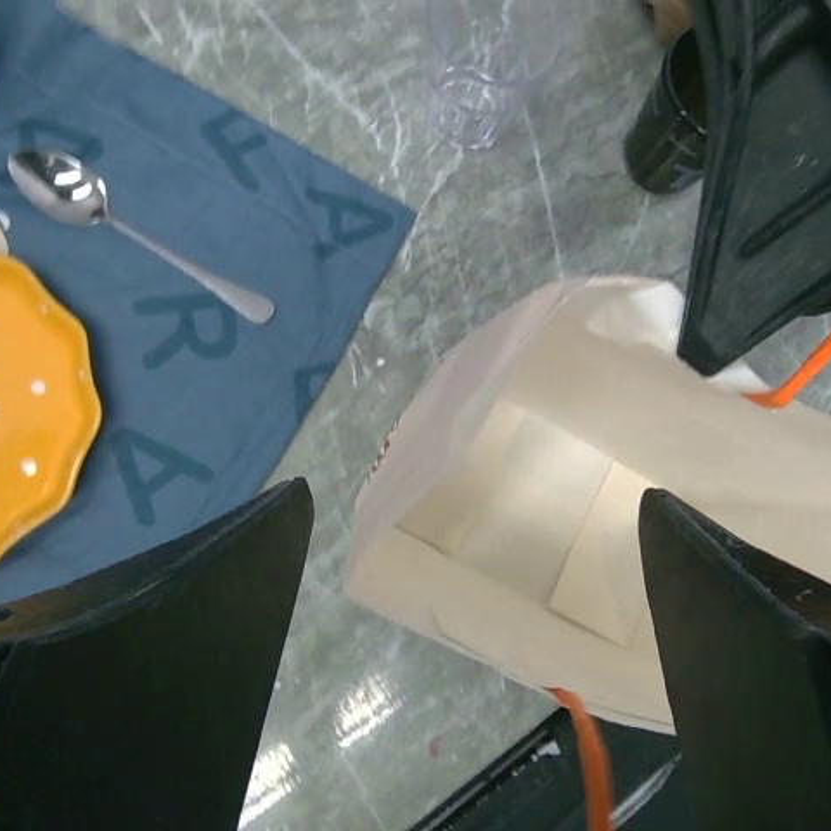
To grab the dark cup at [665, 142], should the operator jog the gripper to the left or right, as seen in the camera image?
right

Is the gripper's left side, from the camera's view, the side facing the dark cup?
no

